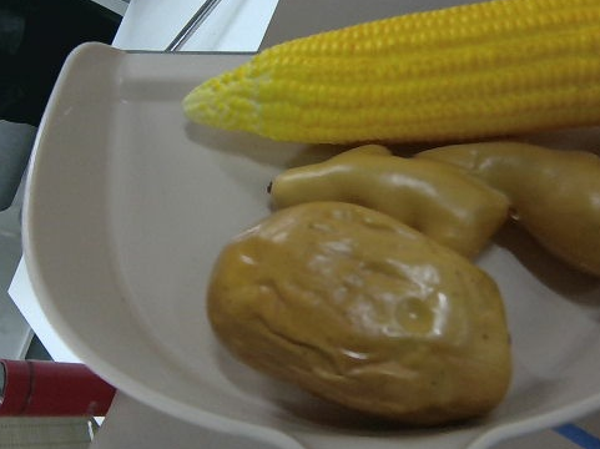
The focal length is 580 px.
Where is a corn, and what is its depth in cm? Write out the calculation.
Position in the image: (595, 55)
Opposite edges: (453, 8), (470, 139)
Span in the image = √((470 - 453)² + (139 - 8)²) = 132 px
Actual span ≈ 4.3 cm
Distance = focal length × actual span / span in the image = 580 × 4.3 / 132 = 18.9 cm
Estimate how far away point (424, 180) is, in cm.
17.7
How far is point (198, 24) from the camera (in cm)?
100.3
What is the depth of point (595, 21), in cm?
17.4
